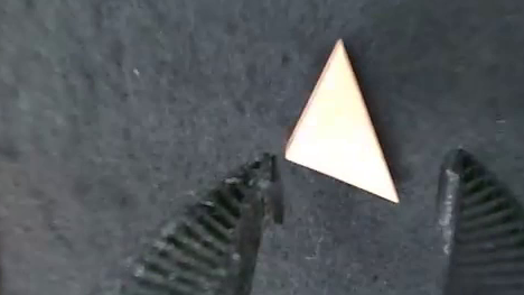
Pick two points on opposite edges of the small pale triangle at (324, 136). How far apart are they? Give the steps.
Actual size ≈ 2.4 cm
Edges: (286, 151), (370, 120)
Apparent size = √((370 − 286)² + (151 − 120)²) = 90 px
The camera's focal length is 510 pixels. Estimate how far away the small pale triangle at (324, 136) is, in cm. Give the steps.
Distance from the camera = focal length × actual size / apparent size = 510 × 2.4 / 90 = 13.6 cm
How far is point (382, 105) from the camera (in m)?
0.142
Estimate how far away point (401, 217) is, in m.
0.156
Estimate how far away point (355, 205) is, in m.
0.155
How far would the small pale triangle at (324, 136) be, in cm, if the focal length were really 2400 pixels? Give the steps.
Distance from the camera = focal length × actual size / apparent size = 2400 × 2.4 / 90 = 64.0 cm
